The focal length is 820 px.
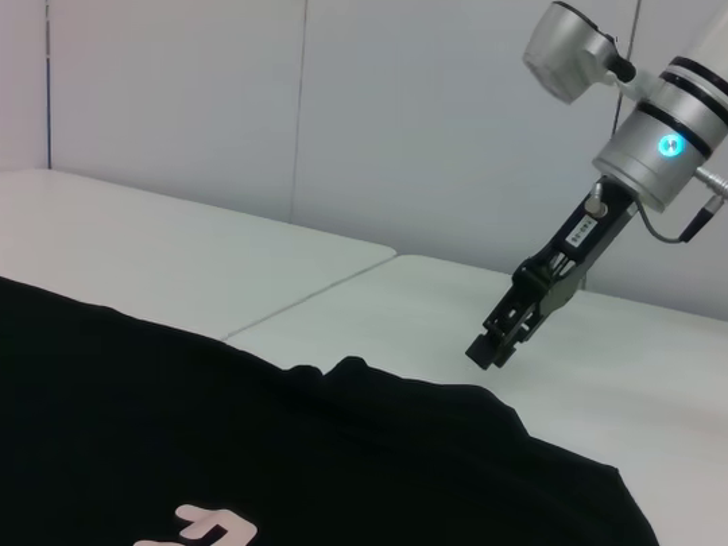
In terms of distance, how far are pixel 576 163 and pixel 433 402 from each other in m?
0.424

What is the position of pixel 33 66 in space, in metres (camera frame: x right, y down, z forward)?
(-0.426, -0.266, 1.062)

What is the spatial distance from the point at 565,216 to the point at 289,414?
0.483 meters

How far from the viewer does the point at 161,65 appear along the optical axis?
1.029 m

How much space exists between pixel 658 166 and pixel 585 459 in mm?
179

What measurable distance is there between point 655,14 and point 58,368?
0.638 meters

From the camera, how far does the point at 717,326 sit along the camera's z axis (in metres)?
0.809

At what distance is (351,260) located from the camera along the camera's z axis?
2.894 ft

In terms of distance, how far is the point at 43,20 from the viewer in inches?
41.67

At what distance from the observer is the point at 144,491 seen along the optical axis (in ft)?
1.388

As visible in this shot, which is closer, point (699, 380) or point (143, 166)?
point (699, 380)

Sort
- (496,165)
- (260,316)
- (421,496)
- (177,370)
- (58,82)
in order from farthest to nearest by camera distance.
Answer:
(58,82) → (496,165) → (260,316) → (177,370) → (421,496)

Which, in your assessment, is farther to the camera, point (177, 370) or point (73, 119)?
point (73, 119)

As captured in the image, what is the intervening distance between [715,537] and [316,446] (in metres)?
0.224

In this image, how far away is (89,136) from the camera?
109.1 cm

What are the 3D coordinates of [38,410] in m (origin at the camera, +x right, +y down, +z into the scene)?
(-0.194, 0.082, 0.489)

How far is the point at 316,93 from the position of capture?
3.163 feet

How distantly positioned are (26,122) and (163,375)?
0.663m

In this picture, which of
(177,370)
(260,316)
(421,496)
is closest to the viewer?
(421,496)

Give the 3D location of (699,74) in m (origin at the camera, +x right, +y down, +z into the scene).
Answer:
(0.194, -0.115, 0.487)

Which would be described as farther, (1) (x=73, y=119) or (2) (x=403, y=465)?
(1) (x=73, y=119)

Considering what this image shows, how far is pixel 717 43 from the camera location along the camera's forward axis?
1.593 feet

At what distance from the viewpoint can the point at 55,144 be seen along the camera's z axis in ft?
3.649
